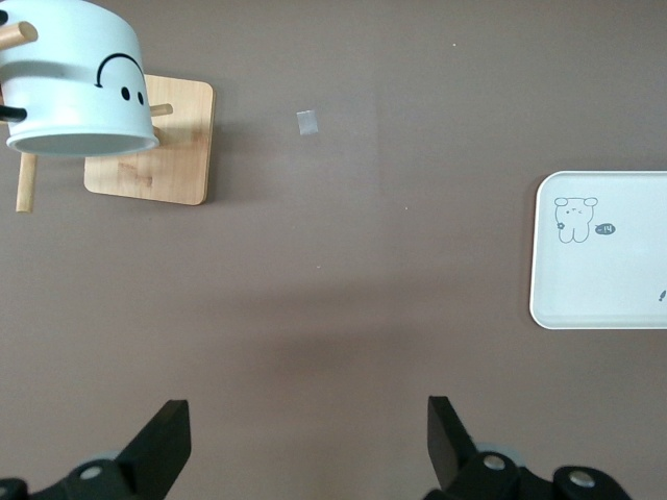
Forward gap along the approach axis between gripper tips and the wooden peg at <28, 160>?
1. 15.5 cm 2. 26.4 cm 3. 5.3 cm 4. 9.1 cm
1
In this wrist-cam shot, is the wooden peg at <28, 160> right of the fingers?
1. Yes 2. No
2
